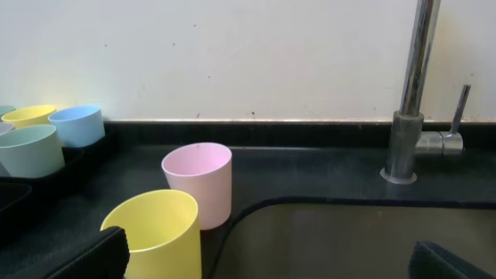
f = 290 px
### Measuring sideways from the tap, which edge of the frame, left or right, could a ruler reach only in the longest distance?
left

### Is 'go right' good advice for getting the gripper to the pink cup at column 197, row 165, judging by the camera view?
no

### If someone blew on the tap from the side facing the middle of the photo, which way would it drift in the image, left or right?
right

